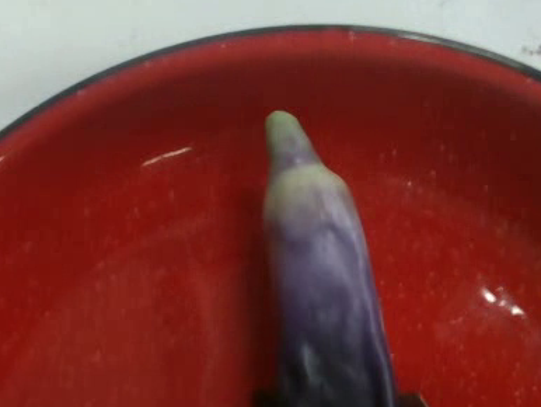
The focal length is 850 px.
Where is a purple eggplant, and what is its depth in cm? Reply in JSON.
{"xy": [334, 399], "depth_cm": 17.8}
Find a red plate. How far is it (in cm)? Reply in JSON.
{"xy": [63, 322], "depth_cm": 23.9}
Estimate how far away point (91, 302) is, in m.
0.240
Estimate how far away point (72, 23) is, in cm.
26.9
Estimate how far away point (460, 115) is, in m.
0.213
